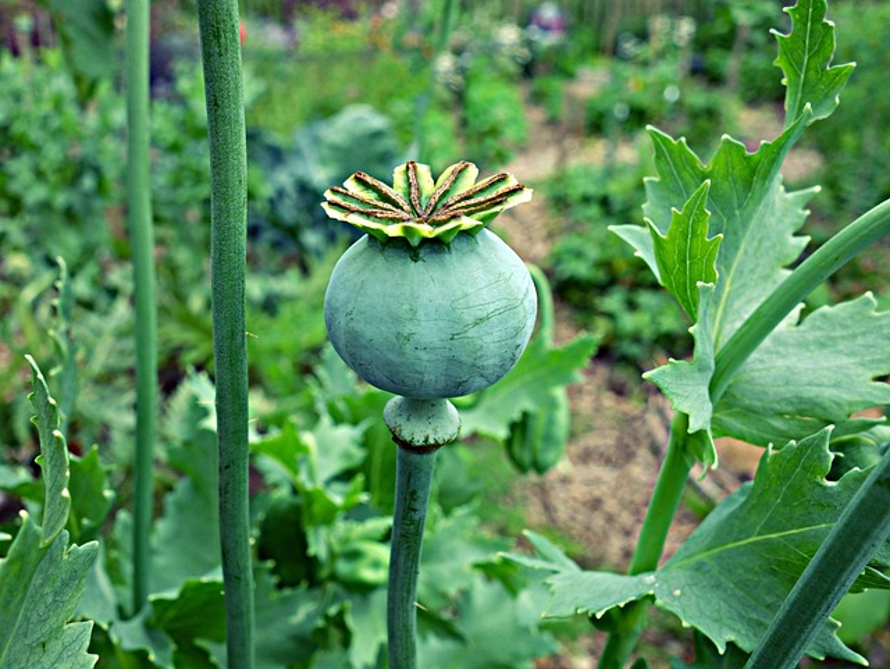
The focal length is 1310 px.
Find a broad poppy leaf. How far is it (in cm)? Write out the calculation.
Pixel: (740, 555)
Edge pixels: (548, 614), (865, 477)
Size in the image = √((865 − 548)² + (614 − 477)²) = 345 px
True size ≈ 8.9 cm
Distance = focal length × true size / size in the image = 1310 × 8.9 / 345 = 33.8 cm
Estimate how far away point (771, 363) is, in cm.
35.6
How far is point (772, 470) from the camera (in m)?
0.333
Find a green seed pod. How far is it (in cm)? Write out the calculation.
Pixel: (429, 283)
Edge pixels: (415, 163), (440, 397)
Size in the image = √((440 − 415)² + (397 − 163)²) = 235 px
True size ≈ 4.8 cm
Distance = focal length × true size / size in the image = 1310 × 4.8 / 235 = 26.8 cm
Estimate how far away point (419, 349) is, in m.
0.264
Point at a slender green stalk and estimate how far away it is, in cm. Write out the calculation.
Pixel: (664, 500)
Edge pixels: (643, 572), (687, 416)
Size in the image = √((687 − 643)² + (572 − 416)²) = 162 px
True size ≈ 4.5 cm
Distance = focal length × true size / size in the image = 1310 × 4.5 / 162 = 36.4 cm
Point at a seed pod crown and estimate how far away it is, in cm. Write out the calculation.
Pixel: (424, 203)
Edge pixels: (324, 209), (530, 195)
Size in the image = √((530 − 324)² + (209 − 195)²) = 206 px
True size ≈ 4.2 cm
Distance = focal length × true size / size in the image = 1310 × 4.2 / 206 = 26.7 cm
